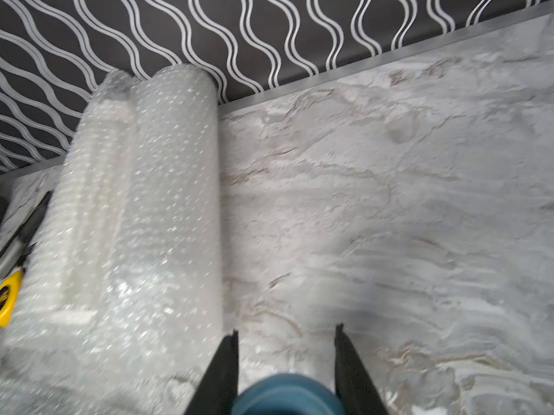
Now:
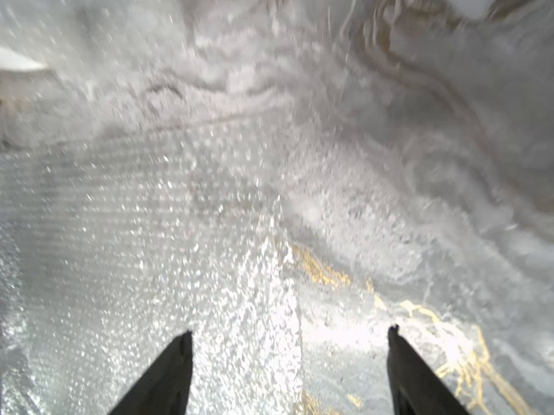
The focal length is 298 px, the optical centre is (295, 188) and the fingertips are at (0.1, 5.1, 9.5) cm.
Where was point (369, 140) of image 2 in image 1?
out of view
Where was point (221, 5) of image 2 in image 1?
[253, 337]
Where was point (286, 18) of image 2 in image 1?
[300, 371]
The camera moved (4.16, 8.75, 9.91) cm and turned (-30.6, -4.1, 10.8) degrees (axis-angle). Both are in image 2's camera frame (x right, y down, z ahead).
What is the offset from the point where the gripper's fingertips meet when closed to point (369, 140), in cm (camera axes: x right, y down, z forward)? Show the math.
In image 1: out of view, so can't triangulate
Estimated depth ≈ 16.2 cm
Right of the camera ≈ 4.0 cm
Down from the camera ≈ -2.4 cm
Offset = (right, down, depth) − fingertips = (4.0, -2.4, 16.2) − (0.1, 5.1, 9.5) = (3.9, -7.5, 6.7) cm
Would the fingertips close on that exact spot? no
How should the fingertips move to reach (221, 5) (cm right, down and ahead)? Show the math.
In image 1: (253, 337)
Lens distortion: small, but non-square pixels can throw off triangulation
Estimated depth ≈ 19.6 cm
Right of the camera ≈ -4.8 cm
Down from the camera ≈ -11.2 cm
Offset = (right, down, depth) − fingertips = (-4.8, -11.2, 19.6) − (0.1, 5.1, 9.5) = (-4.9, -16.3, 10.1) cm
Would the fingertips close on that exact spot? no
